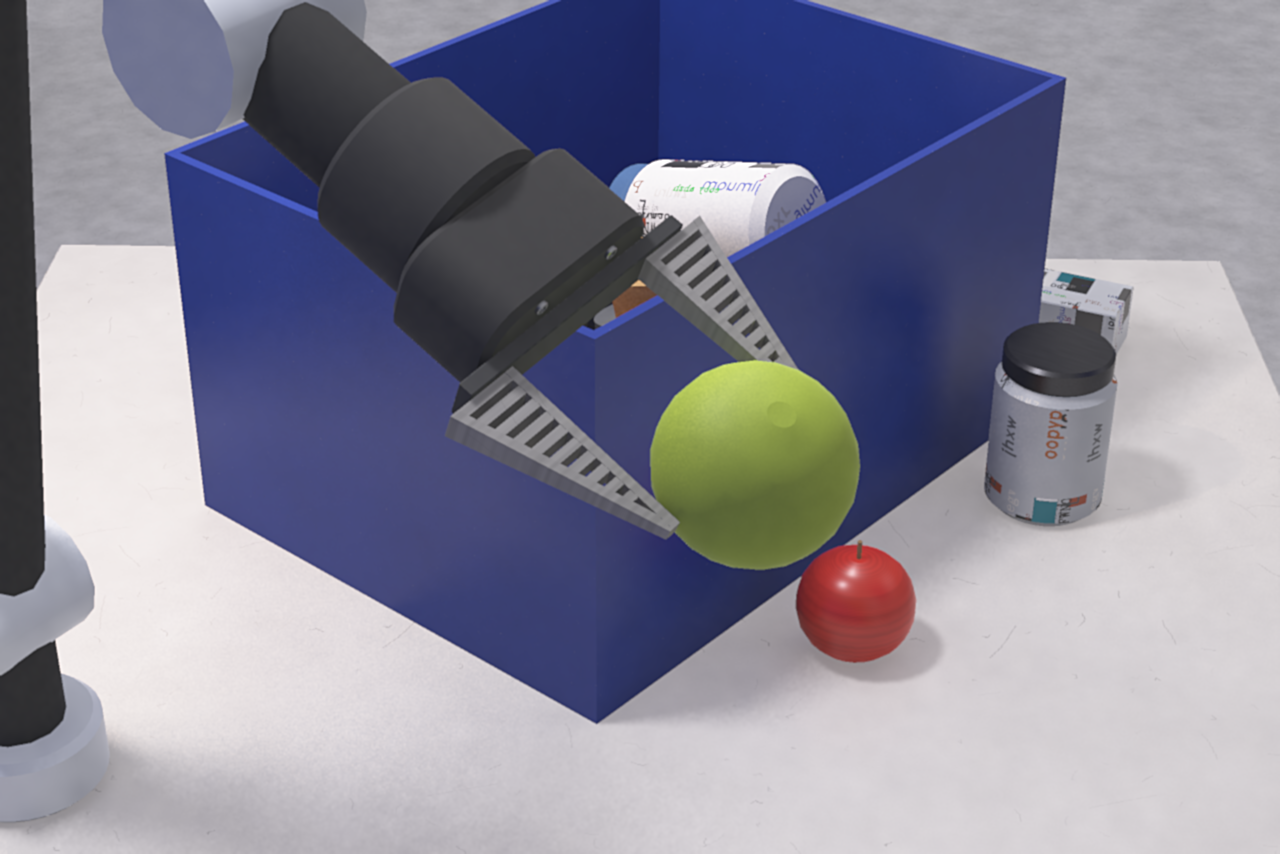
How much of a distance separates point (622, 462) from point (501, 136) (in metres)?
0.341

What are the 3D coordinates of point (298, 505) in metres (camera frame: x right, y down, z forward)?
(-0.186, 0.043, 1.211)

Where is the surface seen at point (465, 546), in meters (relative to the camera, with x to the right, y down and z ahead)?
(-0.088, 0.060, 1.123)

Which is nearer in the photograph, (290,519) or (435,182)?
(435,182)

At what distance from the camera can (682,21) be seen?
1422mm

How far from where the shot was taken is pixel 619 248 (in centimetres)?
73.2

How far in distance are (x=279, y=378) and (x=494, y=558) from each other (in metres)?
0.161

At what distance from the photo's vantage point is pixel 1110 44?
3801 mm

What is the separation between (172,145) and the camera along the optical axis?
11.238 feet

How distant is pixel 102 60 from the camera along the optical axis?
146.19 inches

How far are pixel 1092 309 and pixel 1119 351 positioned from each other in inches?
1.84

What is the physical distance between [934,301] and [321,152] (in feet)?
1.849

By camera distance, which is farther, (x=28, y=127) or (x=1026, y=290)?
(x=1026, y=290)

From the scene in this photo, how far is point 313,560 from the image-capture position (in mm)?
1223

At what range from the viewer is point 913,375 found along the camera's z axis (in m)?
1.238

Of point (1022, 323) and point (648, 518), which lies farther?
point (1022, 323)

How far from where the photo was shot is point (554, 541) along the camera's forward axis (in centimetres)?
107.3
